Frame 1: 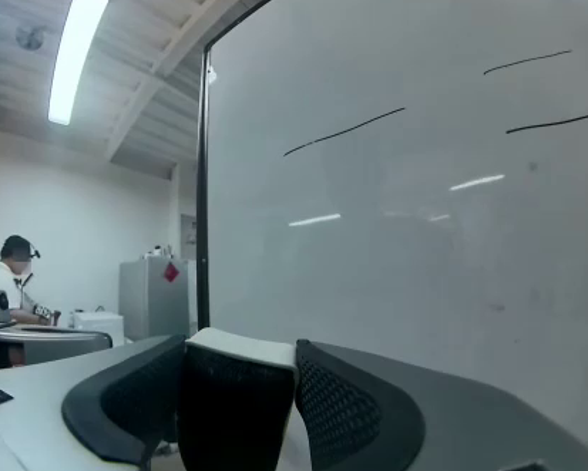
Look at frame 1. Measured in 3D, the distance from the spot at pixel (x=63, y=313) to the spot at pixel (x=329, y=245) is 2.84 m.
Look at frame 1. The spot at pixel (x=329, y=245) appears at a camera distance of 0.19 m.
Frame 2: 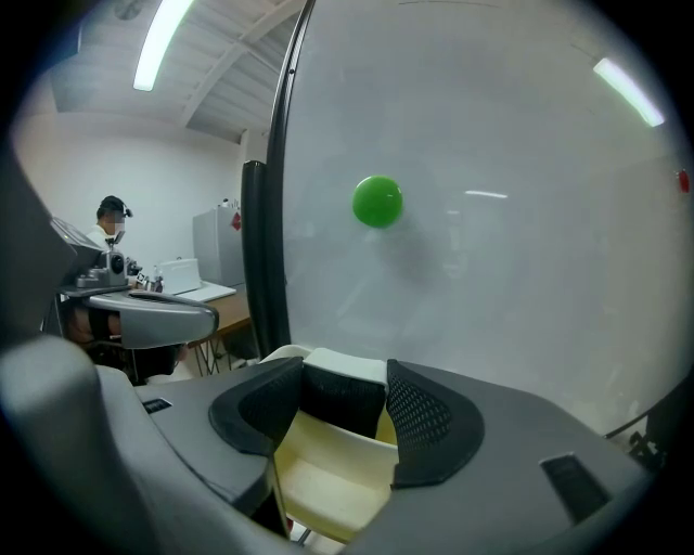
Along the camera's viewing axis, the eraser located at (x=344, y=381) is 0.09 m out.
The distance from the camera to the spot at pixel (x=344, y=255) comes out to 0.11 m.
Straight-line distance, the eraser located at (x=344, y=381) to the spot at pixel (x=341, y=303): 0.05 m.
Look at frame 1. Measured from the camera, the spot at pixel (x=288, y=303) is 0.20 m away.
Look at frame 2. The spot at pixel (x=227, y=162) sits 1.93 m from the camera.
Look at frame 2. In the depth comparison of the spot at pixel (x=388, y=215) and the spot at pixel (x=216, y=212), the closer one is the spot at pixel (x=388, y=215).
